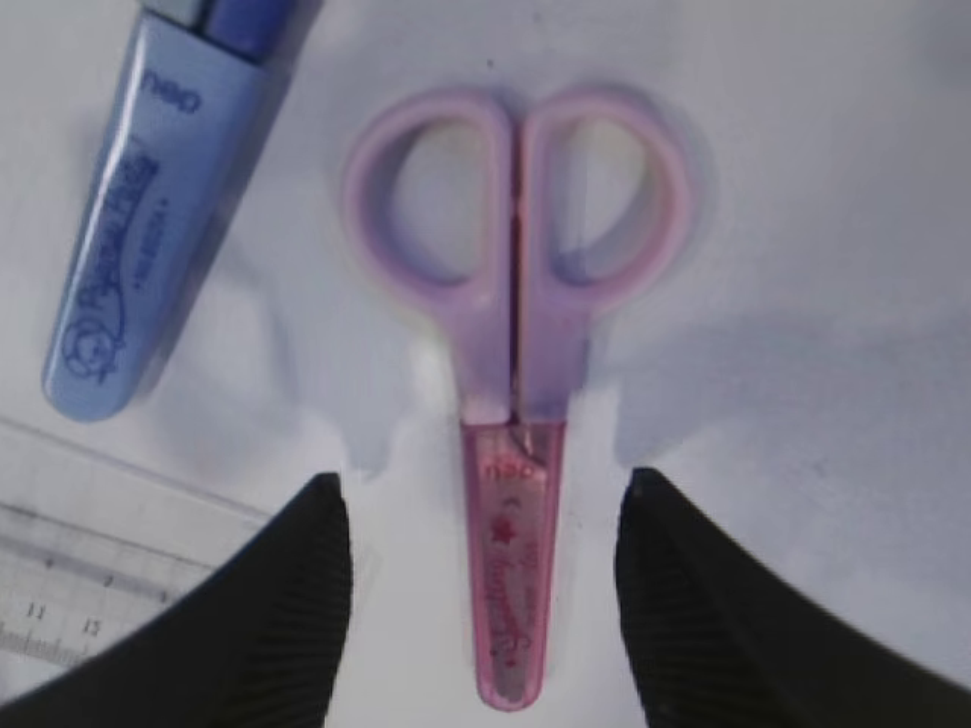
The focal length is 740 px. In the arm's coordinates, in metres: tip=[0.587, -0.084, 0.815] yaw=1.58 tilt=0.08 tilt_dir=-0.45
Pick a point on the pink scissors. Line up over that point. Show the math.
Pink scissors: pixel (516, 379)
Going straight down, the gripper lands at: (482, 452)
Offset right in the image ≈ 0.005 m
Offset up in the image ≈ 0.012 m
Image right, in the arm's axes = (cos(yaw), sin(yaw)) = (cos(1.58), sin(1.58)) = (-0.009, 1.000)
Image up, in the arm's axes = (-sin(yaw), cos(yaw)) = (-1.000, -0.009)
Move = offset right × image right + offset up × image up = 0.005 × (-0.009, 1.000) + 0.012 × (-1.000, -0.009) = (-0.012, 0.005) m
New position = tip + move = (0.587, -0.084) + (-0.012, 0.005) = (0.575, -0.079) m
Length of the move = √((-0.012)² + 0.005²) = 0.013 m
Already lined up (within 0.02 m)? 0.013 < 0.02, so yes
